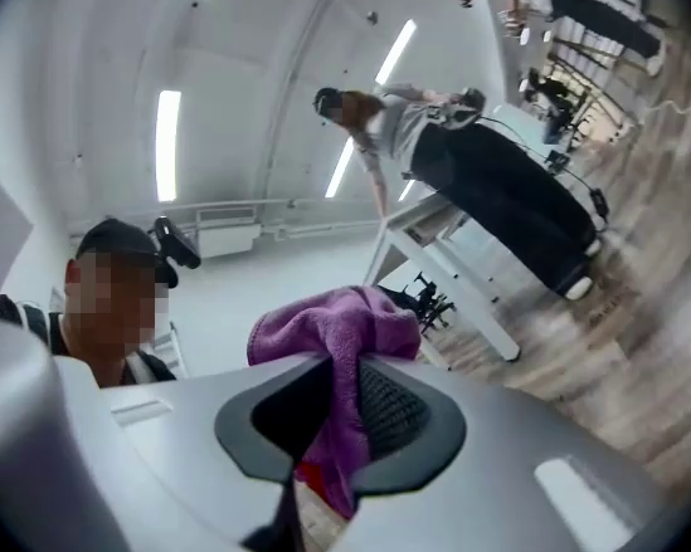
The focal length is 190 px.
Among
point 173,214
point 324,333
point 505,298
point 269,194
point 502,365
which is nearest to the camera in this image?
point 324,333

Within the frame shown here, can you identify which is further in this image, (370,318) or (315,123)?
(315,123)

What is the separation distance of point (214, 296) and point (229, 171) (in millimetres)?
1844

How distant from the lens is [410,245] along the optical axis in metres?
0.74

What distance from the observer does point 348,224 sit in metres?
4.18

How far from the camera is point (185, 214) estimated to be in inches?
89.38

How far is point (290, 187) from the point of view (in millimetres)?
3429

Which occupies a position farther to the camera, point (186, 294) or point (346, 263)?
point (346, 263)

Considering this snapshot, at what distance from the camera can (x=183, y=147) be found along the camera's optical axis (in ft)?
5.47

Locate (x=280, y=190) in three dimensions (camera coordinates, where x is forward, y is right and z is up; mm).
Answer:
(3312, -1259, 1618)

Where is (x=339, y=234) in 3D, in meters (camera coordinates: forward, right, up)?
(4.641, -0.156, 1.031)

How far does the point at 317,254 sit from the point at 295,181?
1528mm

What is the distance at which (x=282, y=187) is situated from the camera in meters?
3.31

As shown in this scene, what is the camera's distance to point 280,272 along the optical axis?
10.318 feet

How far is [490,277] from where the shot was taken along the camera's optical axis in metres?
1.84

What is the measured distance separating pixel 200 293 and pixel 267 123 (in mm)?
2603

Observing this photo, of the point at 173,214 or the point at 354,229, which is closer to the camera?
the point at 173,214

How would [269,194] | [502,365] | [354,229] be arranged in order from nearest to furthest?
[502,365] → [269,194] → [354,229]

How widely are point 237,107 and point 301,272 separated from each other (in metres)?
2.71

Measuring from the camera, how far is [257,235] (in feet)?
9.45

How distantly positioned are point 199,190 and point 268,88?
1752 millimetres

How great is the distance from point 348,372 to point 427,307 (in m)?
2.20

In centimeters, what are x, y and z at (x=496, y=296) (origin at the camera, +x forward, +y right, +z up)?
(122.7, 114.2, -17.5)
